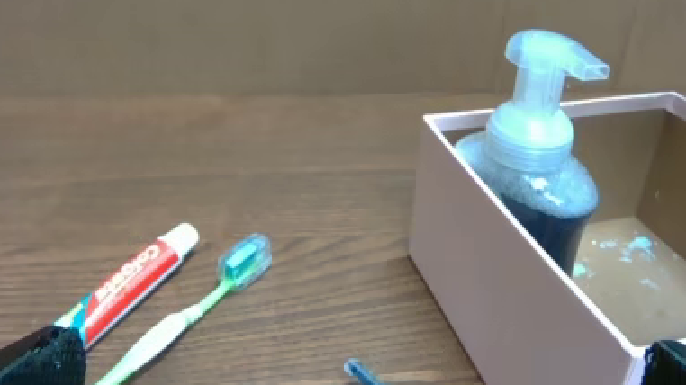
**Which way, right or left, should the view swing so the shot moves off the green toothbrush at pixel (243,261) and onto the small bottle at pixel (521,159)?**
right

**To push the green toothbrush at pixel (243,261) toward the small bottle at pixel (521,159), which side of the green toothbrush at pixel (243,261) does my hand go on, left or right, from the camera's view?**
left

**Pulling a blind down over this picture from the top, which disappears first: the small bottle at pixel (521,159) or the green toothbrush at pixel (243,261)?**
the small bottle

